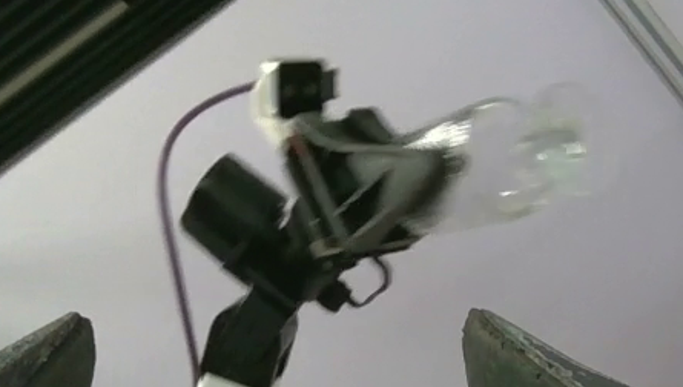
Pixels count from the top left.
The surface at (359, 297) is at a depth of 0.870 m.
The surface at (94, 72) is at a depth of 3.331 m.
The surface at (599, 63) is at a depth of 0.896 m.
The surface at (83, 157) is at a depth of 0.883 m.
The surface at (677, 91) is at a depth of 0.886 m.
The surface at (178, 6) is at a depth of 3.350 m.
